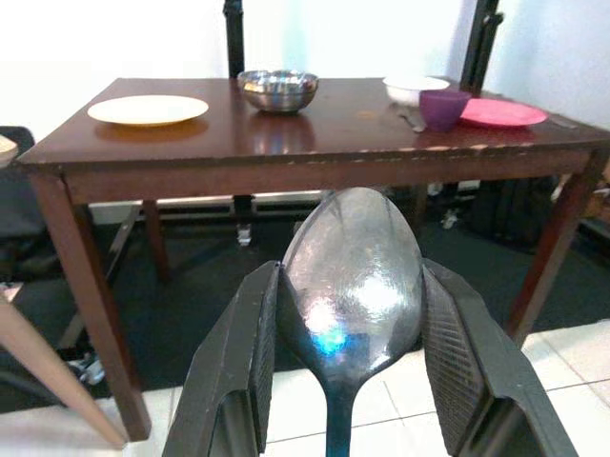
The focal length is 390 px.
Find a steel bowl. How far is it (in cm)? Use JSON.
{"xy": [282, 90], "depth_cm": 74.1}
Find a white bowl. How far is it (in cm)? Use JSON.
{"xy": [403, 89], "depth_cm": 86.0}
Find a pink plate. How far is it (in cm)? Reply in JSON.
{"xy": [483, 111], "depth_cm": 82.8}
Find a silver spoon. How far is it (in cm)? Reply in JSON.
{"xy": [350, 288], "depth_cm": 9.4}
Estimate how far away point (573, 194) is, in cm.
75.5
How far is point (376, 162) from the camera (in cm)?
61.1
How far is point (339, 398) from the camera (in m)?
0.09
